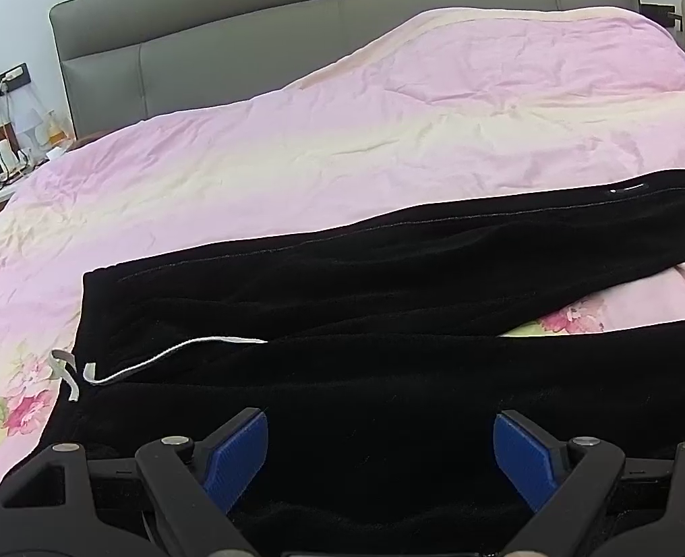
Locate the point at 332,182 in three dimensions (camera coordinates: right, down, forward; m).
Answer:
(-0.017, -0.151, 0.770)

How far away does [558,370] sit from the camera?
0.36m

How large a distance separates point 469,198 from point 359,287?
23.4cm

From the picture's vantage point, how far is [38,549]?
0.06 m

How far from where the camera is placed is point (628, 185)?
59.8 cm

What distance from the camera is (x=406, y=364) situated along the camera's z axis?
15.74 inches

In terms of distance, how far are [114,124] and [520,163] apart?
4.171ft

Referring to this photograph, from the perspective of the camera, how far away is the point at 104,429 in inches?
15.32

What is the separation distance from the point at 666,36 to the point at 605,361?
43.60 inches

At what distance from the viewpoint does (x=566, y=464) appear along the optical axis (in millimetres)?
90

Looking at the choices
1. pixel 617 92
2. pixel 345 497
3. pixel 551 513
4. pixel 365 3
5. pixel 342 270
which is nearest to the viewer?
pixel 551 513

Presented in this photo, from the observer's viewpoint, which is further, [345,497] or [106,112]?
[106,112]

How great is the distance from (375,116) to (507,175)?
377 millimetres

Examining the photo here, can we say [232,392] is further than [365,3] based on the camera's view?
No

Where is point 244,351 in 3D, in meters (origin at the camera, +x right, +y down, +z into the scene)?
(-0.089, 0.065, 0.439)

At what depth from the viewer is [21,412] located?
44.7cm

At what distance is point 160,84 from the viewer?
4.446 ft

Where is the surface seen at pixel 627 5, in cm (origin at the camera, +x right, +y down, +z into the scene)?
(85.6, -85.7, 117.4)

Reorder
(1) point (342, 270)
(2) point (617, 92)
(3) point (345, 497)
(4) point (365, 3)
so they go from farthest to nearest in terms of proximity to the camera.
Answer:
(4) point (365, 3), (2) point (617, 92), (1) point (342, 270), (3) point (345, 497)

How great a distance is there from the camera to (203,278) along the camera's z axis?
0.57 meters

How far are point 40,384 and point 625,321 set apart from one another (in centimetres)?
62.6

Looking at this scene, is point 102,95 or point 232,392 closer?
point 232,392

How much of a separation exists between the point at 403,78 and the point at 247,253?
2.253ft
